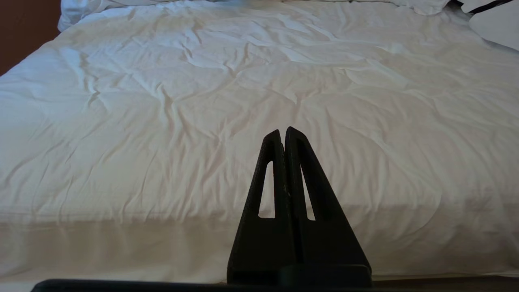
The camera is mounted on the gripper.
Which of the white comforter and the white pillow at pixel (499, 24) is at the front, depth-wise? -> The closer one is the white comforter.
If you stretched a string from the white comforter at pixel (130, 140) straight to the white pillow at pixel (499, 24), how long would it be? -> Approximately 1077 mm.
